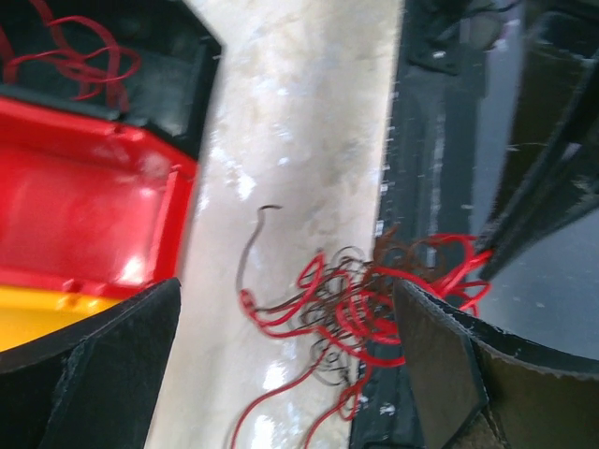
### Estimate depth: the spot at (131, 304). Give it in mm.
112mm

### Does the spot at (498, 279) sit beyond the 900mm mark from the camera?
No

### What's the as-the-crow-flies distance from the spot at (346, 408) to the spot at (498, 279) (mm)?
220mm

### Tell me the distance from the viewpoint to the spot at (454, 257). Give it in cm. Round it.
40cm

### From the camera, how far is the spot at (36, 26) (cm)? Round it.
31cm

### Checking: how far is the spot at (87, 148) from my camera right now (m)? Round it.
0.28m

